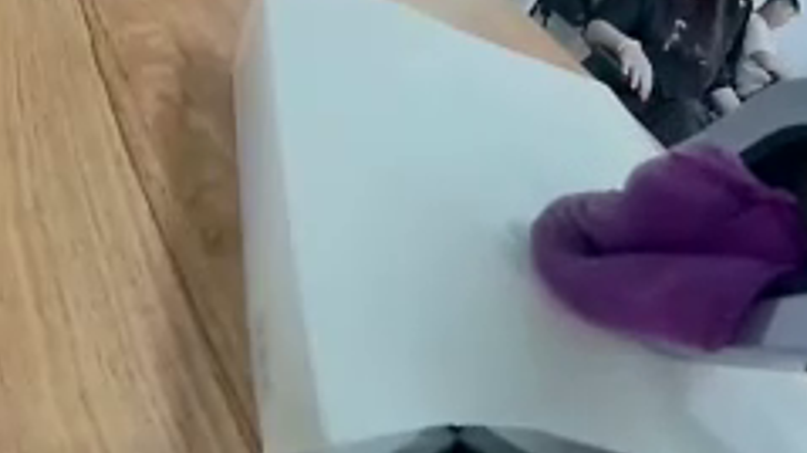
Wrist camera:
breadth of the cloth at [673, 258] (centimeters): 6.7
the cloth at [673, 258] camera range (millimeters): 147
